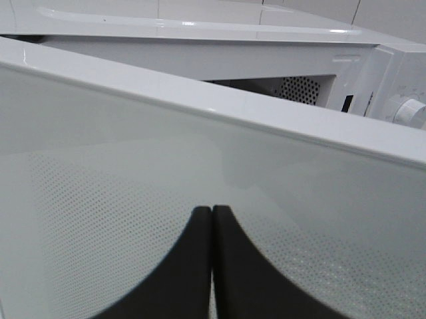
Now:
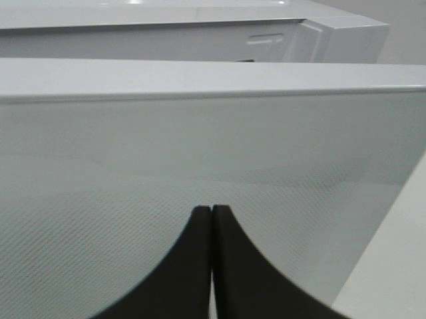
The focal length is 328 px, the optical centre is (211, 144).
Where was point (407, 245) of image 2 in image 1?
out of view
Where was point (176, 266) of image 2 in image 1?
on the gripper
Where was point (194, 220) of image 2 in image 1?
on the gripper
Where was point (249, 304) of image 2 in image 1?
on the gripper
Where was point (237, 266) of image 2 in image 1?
on the gripper
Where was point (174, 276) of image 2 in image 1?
on the gripper
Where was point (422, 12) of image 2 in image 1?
out of view
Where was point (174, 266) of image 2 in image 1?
on the gripper
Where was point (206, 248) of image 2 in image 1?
on the gripper
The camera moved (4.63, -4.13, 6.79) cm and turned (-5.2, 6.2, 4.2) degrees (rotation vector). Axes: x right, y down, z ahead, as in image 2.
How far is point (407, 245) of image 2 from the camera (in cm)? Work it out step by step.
Match in image 1: out of view, so can't triangulate
Depth by eye ≈ 39.5 cm
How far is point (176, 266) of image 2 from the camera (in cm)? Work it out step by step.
Match in image 1: it moves with the camera, so can't triangulate
Depth by eye ≈ 7.9 cm
